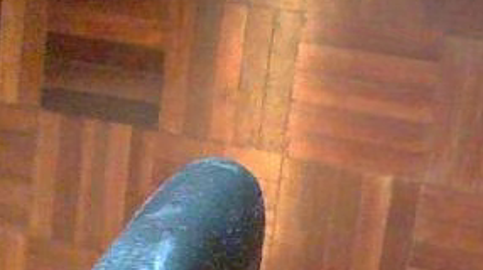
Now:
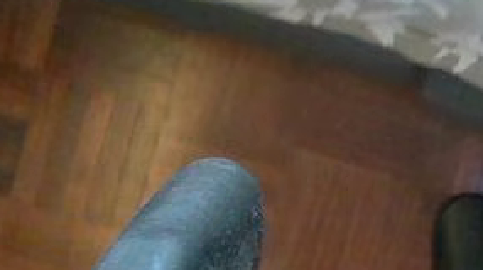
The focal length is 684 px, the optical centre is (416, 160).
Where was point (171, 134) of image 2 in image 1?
[311, 39]
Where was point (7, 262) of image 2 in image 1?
hidden
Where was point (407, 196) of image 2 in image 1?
out of view
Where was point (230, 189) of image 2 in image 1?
on the gripper
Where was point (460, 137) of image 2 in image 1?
out of view
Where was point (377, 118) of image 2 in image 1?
out of view
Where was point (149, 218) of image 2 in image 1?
on the gripper
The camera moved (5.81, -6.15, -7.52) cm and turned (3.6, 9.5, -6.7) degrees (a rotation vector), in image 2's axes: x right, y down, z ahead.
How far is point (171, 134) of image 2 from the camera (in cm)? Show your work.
Same point in image 1: (311, 39)
Lens distortion: small
With the camera's turn undone = (311, 39) rotated by (-3.6, -9.5, 6.7) degrees = (206, 61)
Shift in y = 61 - 134 = -73 px
Pixels from centre = 61 - 160 = -99 px
Depth = (focal length * move down - pixels from centre * move ahead) / shift = (684 * (-6.15) - (-99) * (-7.52)) / (-73) = (-4206.6 - 744.48) / (-73) = -4951.08 / (-73) = 67.8 cm
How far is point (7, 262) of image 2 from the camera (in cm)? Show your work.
Same point in image 1: hidden, so can't triangulate
Estimated depth ≈ 68.7 cm
